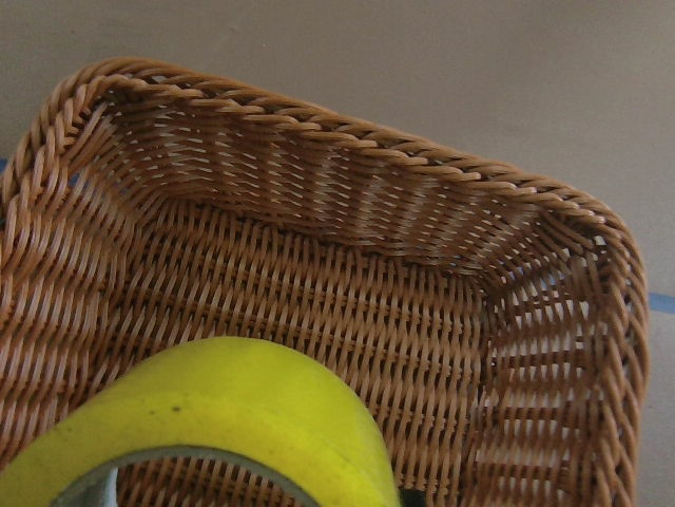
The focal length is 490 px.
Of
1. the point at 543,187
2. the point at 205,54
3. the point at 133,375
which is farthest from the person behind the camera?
the point at 205,54

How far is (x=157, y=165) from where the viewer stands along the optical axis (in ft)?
0.732

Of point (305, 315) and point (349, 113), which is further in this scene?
point (349, 113)

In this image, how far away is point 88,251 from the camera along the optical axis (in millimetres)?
209

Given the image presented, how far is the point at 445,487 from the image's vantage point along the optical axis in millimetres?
220

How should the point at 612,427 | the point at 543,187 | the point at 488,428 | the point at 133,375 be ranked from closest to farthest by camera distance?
the point at 133,375
the point at 612,427
the point at 543,187
the point at 488,428

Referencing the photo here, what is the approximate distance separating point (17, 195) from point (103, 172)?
39mm

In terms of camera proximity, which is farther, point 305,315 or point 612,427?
point 305,315

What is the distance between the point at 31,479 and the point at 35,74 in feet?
0.737

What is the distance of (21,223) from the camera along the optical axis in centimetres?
17.6

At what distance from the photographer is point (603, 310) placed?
0.196m

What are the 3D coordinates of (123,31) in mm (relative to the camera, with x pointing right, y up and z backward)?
(-118, 124, -269)

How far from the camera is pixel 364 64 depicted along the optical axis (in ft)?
0.942

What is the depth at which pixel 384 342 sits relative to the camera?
0.236m

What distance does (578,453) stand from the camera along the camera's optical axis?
18.4 centimetres

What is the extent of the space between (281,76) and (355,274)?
121 mm

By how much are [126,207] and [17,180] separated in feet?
0.164

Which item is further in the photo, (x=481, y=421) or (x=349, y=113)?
(x=349, y=113)

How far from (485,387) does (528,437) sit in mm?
32

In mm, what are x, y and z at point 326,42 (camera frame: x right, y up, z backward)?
(-7, 125, -287)

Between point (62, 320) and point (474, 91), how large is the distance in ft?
0.816

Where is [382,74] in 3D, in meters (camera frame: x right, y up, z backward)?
(0.026, 0.106, -0.287)

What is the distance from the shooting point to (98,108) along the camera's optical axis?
0.194 meters
